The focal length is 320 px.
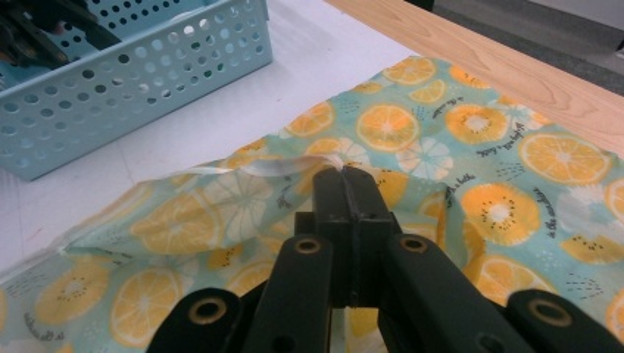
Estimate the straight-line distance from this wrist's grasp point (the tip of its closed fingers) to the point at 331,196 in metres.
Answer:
0.017

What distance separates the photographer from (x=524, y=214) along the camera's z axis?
0.689 feet

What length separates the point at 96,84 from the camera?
0.263m

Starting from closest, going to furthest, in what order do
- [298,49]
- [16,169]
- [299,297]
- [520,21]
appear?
[299,297] < [16,169] < [298,49] < [520,21]

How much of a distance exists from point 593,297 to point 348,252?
183mm

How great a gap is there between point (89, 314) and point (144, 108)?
18.1 centimetres

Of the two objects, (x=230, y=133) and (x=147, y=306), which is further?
(x=230, y=133)

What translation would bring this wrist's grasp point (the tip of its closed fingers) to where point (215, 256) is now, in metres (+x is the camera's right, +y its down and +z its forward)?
(-0.075, 0.049, 0.110)

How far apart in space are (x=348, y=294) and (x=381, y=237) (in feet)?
0.056

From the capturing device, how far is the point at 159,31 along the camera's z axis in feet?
0.857

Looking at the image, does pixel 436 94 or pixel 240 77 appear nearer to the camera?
pixel 436 94

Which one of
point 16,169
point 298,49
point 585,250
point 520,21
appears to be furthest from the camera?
point 520,21

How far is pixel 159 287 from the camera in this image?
215mm

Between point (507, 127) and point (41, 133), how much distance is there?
37.9 centimetres

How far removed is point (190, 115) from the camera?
318 mm

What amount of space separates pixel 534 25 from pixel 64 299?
1749mm

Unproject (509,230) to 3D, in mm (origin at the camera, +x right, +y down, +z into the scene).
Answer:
(129, 35, 207)

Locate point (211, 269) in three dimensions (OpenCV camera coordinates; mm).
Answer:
(-68, 64, 218)

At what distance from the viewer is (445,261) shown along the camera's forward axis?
6.7 centimetres

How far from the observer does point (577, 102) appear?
11.36 inches

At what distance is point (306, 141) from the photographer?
27.0 cm

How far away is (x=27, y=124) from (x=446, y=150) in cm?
33.4

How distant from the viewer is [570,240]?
19.7 centimetres

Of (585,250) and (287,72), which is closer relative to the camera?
(585,250)

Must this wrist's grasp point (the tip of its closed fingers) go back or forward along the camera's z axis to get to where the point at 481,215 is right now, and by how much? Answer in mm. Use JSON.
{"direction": "forward", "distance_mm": 103}

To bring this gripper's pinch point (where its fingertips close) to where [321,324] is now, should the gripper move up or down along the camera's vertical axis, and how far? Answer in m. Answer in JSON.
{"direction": "down", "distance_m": 0.017}

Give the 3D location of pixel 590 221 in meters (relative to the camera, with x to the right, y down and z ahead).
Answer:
(0.173, 0.028, 0.197)
